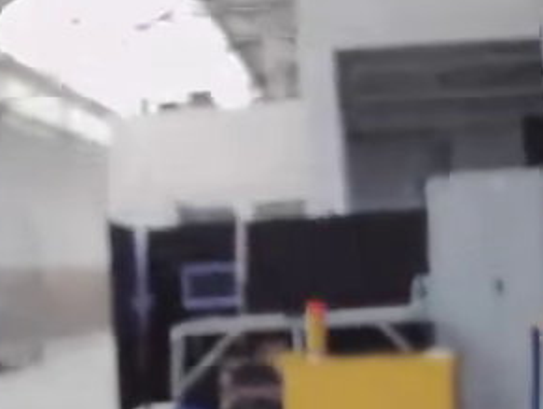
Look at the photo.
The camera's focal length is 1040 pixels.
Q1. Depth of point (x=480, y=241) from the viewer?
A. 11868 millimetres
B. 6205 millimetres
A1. B. 6205 millimetres

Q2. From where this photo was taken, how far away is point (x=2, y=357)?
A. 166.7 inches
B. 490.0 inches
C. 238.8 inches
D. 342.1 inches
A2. D. 342.1 inches

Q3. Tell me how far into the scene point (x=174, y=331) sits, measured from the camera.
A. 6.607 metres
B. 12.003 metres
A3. A. 6.607 metres

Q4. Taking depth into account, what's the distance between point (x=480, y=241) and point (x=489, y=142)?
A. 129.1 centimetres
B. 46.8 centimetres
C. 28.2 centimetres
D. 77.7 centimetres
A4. A. 129.1 centimetres

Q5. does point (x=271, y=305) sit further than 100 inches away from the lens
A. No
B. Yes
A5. B. Yes

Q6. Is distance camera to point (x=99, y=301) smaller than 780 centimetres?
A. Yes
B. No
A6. B. No

